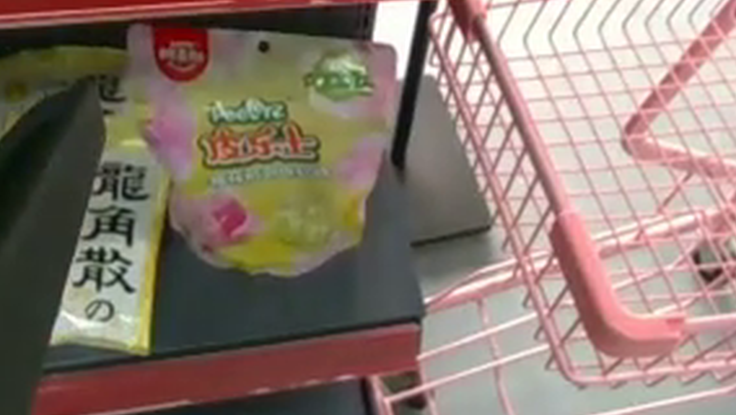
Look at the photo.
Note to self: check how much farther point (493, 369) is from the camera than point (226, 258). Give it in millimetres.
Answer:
537
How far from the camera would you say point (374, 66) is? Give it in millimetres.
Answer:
529
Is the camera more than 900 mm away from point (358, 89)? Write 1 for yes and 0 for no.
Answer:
0
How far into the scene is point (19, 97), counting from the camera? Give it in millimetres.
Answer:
690
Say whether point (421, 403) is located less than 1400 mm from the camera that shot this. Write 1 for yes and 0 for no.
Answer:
1
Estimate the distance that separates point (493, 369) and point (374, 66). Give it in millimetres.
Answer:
730
